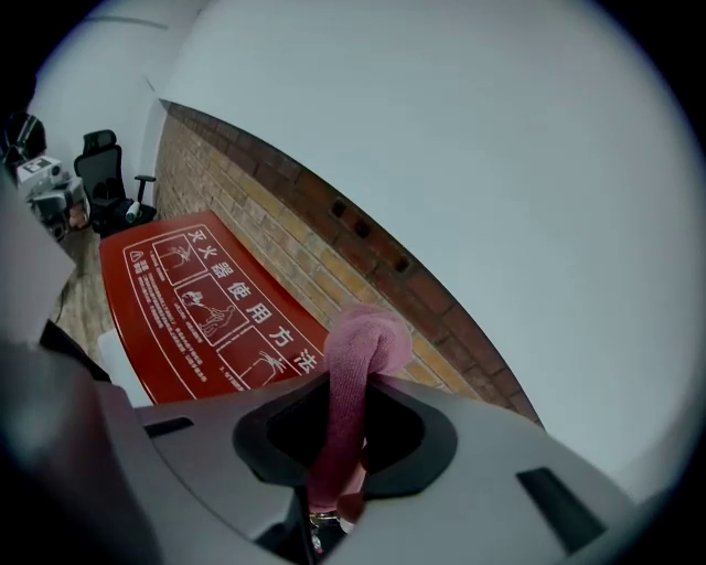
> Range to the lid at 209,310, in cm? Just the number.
14.5
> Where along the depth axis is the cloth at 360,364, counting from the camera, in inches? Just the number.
3.4
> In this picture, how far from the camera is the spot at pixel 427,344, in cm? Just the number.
39.1
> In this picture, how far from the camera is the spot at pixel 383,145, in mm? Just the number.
179
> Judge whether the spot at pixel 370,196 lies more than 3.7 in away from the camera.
yes
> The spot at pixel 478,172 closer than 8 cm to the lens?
no
